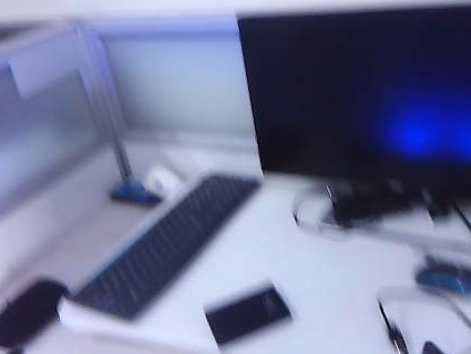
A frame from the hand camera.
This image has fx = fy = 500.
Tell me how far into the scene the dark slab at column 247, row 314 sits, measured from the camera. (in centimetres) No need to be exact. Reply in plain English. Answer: From the lens, the dark slab at column 247, row 314 is about 77 centimetres away.
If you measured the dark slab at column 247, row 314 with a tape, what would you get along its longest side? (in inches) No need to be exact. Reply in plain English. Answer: Measured along its longest side, the dark slab at column 247, row 314 is about 5 inches.
